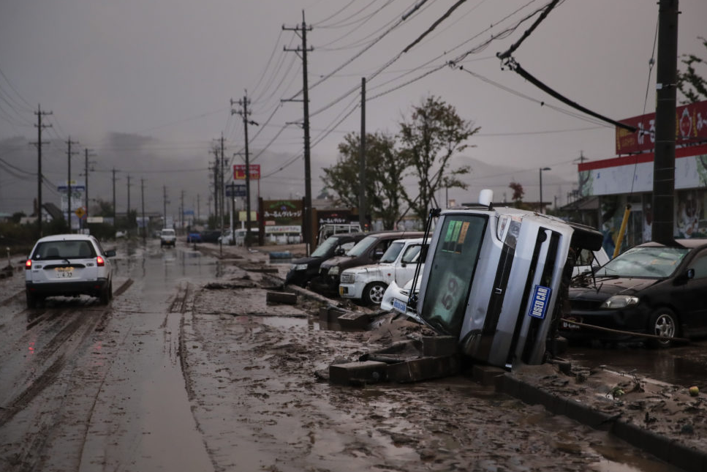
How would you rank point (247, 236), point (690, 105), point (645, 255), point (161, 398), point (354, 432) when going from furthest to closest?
point (247, 236), point (690, 105), point (645, 255), point (161, 398), point (354, 432)

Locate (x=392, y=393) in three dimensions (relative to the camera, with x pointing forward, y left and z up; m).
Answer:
(8.47, -0.42, -1.70)

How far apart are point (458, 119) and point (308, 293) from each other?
22981 mm

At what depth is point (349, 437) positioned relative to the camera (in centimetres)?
662

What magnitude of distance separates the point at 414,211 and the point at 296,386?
35.1 meters

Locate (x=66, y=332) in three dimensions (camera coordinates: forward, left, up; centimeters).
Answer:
(1370, 501, -169)

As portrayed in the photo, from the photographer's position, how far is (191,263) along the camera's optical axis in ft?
135

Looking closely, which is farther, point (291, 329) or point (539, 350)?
point (291, 329)

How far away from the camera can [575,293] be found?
40.1ft

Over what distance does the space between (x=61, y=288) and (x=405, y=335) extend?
400 inches

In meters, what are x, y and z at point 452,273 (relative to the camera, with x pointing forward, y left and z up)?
(9.70, -1.23, -0.46)

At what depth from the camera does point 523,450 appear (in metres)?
6.28

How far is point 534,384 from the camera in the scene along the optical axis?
8.10m

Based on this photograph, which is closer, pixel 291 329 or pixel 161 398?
pixel 161 398

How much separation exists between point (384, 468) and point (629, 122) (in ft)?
97.4

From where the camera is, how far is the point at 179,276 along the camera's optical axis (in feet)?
97.9

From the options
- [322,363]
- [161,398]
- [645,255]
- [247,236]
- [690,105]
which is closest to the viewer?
[161,398]

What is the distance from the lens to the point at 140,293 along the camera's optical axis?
875 inches

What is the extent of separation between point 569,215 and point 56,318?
3345cm

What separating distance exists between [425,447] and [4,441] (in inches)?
137

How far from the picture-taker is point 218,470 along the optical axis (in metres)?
5.72

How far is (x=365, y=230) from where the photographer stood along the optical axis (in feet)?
121

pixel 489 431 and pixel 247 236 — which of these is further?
pixel 247 236
